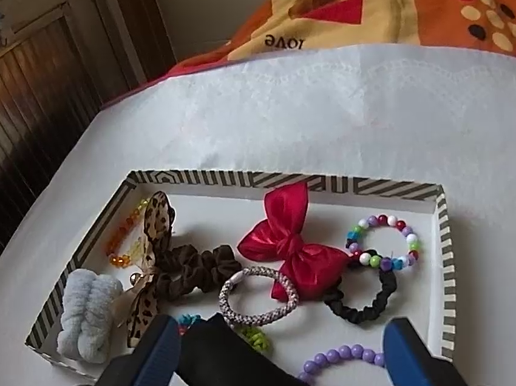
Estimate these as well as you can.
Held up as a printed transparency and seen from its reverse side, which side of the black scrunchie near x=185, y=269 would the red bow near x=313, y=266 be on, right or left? left
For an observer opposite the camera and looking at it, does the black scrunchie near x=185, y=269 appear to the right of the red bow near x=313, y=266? yes
